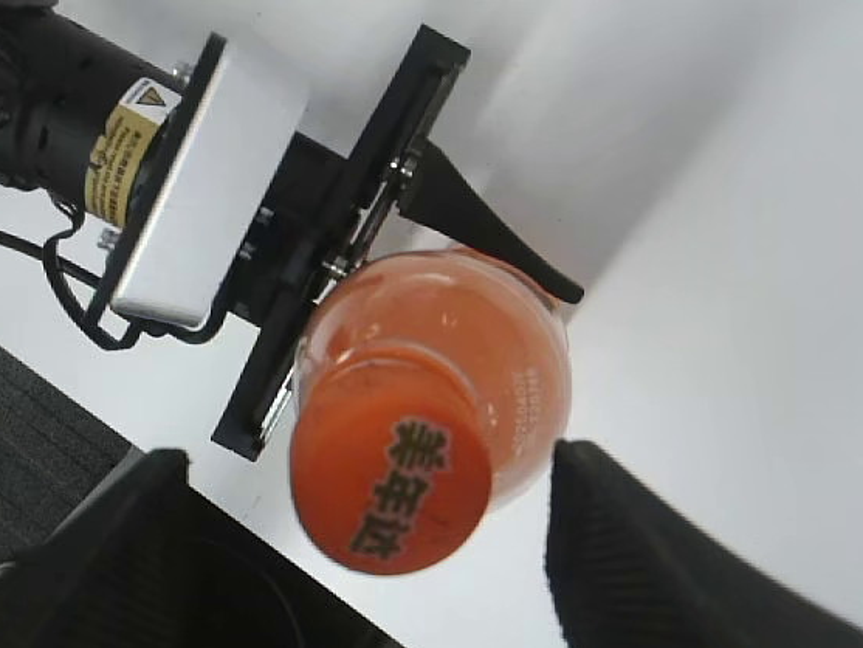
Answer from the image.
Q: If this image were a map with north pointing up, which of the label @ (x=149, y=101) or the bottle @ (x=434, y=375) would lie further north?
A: the label
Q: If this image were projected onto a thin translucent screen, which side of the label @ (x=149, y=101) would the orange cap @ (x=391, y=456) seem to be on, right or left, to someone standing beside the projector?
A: right
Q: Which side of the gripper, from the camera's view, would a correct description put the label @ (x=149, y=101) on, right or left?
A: left
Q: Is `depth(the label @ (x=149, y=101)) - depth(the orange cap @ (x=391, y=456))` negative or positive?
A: positive
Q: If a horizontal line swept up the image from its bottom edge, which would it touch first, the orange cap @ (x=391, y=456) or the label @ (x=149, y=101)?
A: the orange cap
